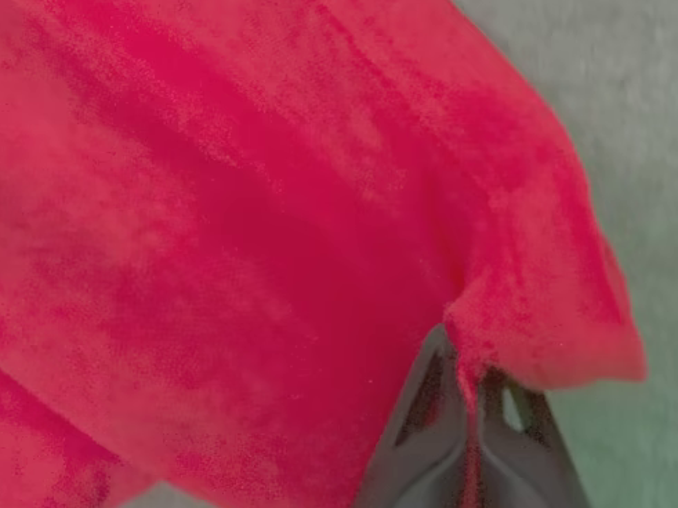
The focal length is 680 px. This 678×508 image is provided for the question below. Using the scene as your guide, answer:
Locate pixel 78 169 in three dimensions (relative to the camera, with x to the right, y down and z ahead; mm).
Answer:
(-42, -14, 121)

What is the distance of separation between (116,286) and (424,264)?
0.162 ft

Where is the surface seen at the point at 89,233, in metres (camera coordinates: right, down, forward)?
(-0.039, -0.003, 0.118)

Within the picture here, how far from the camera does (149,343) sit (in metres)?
0.115

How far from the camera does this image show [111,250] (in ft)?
0.386

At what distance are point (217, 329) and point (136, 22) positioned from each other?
5.5cm

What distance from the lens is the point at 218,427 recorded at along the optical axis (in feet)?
0.369

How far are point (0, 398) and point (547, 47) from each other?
0.110m

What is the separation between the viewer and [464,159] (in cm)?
10.8

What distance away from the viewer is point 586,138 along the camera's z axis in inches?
4.46

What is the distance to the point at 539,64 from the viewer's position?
11.7 centimetres

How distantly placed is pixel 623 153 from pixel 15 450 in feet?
0.371

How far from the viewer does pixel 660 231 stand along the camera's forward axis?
0.108 meters

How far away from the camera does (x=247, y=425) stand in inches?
4.38

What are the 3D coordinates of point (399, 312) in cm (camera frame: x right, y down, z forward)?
(1.0, 0.9, 11.0)

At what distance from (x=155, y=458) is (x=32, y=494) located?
0.072ft

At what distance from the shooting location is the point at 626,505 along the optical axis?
102 mm

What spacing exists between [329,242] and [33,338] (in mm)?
49
